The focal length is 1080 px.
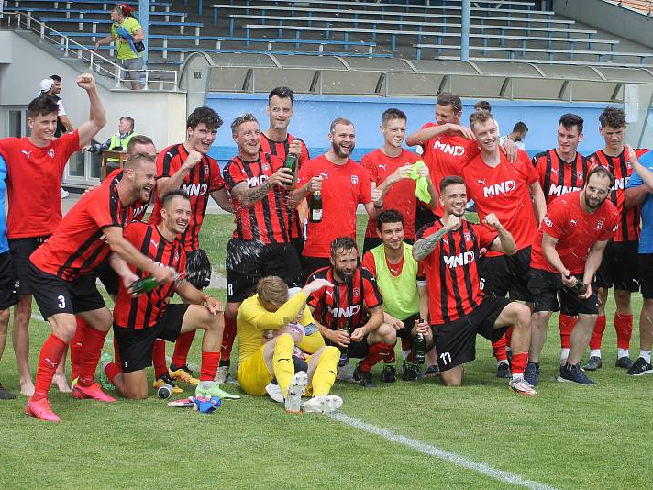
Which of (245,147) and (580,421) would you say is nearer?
(580,421)

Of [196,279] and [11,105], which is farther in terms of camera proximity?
[11,105]

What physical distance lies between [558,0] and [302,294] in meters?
28.5

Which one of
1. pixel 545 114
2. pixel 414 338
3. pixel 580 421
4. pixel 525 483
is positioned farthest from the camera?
pixel 545 114

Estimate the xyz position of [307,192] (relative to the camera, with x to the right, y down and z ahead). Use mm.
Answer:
(-146, -410, 8423)

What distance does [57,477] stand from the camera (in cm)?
571

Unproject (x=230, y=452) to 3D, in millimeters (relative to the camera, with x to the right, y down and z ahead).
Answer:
(-552, 1196, 6235)

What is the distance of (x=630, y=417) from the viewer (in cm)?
726

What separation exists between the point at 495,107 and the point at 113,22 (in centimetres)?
822

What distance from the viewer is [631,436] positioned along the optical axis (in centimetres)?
671

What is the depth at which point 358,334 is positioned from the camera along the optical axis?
8123 mm

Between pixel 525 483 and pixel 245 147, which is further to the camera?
pixel 245 147

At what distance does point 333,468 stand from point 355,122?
53.7 ft

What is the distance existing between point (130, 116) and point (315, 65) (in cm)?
384

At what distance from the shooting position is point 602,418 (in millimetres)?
7188

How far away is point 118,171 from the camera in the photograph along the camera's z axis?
753 cm

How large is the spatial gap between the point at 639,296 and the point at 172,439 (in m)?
9.31

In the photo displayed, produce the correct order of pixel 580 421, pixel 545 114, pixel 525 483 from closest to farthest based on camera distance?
pixel 525 483, pixel 580 421, pixel 545 114

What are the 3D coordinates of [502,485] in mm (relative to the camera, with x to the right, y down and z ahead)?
(913, 1251, 5617)

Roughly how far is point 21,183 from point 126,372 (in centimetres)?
155

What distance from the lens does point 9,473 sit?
579 centimetres

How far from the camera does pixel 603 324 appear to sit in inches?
374

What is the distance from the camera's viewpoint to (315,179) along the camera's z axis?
8.32 metres
